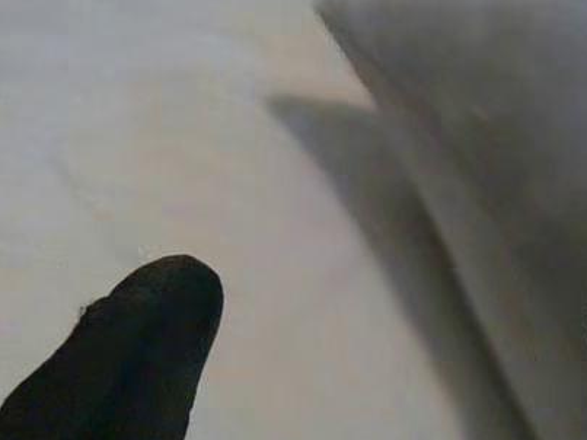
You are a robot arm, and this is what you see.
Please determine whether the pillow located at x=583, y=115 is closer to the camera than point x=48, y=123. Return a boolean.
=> True
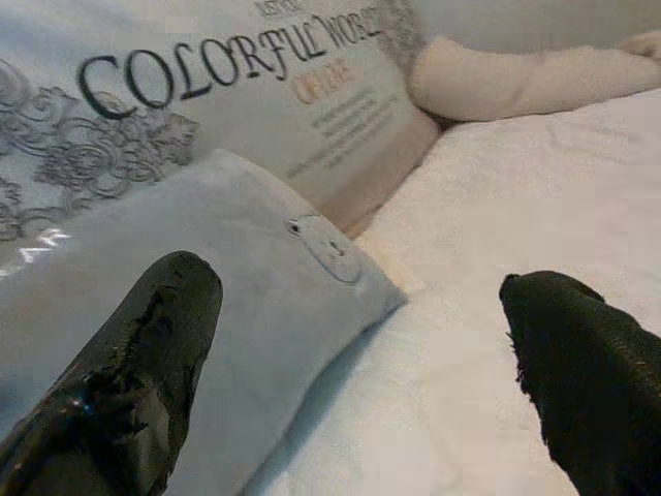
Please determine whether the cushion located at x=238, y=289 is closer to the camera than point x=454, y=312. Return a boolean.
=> True
